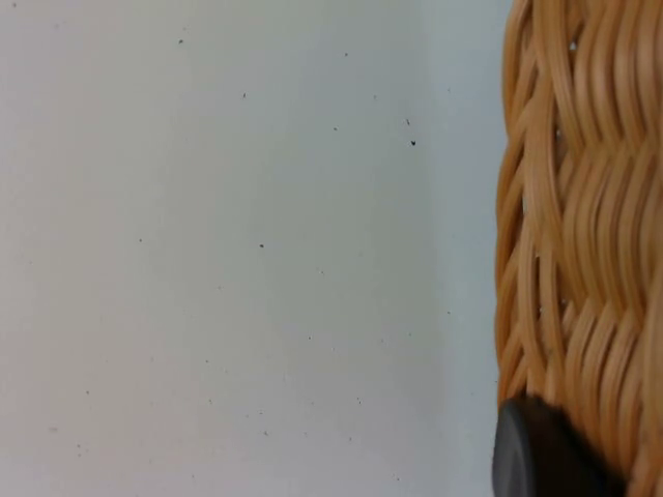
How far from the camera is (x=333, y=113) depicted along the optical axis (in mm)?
291

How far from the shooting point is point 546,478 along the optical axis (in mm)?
83

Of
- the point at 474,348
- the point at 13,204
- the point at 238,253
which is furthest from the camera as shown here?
the point at 474,348

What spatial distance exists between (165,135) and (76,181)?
0.039 metres

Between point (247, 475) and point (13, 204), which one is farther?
point (247, 475)

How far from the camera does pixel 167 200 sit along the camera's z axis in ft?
0.848

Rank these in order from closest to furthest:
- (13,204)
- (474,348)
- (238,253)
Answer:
(13,204) < (238,253) < (474,348)

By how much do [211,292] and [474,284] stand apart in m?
0.138

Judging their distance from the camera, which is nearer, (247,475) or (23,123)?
(23,123)

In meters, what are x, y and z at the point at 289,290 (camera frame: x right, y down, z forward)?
(-0.020, 0.013, 0.282)

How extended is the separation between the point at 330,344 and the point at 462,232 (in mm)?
92

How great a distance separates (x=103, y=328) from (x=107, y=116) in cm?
8.2

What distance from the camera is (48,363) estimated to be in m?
0.238

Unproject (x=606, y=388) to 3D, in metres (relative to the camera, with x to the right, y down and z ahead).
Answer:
(0.040, 0.019, 0.094)

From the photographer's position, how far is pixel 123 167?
25.1cm

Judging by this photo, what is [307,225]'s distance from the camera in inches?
11.23

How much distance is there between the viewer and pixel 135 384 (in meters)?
0.252

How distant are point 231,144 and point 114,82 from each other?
2.01 inches

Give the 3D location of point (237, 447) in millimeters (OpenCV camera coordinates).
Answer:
(-41, 80, 271)

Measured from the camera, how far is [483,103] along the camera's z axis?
1.091 ft

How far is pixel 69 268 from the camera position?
242 millimetres

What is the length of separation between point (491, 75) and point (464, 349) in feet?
0.471
